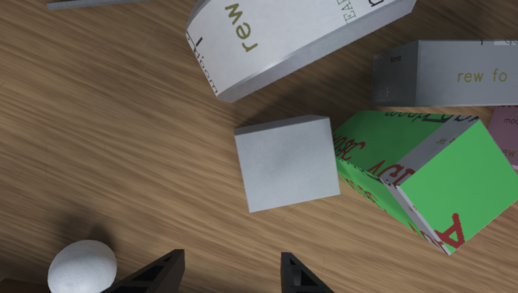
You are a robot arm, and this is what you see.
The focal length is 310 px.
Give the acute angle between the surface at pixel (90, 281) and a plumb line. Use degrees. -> Approximately 54 degrees
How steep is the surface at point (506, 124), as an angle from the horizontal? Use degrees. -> Approximately 90 degrees
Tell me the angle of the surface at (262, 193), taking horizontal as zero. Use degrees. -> Approximately 0 degrees
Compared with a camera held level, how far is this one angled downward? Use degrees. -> Approximately 81 degrees
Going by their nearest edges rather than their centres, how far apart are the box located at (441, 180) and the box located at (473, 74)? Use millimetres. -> Approximately 6 millimetres
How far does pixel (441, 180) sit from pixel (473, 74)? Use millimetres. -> Approximately 70 millimetres
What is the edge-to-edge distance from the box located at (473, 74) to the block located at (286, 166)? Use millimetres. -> Approximately 36 millimetres
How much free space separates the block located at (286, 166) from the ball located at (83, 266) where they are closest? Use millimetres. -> Approximately 76 millimetres
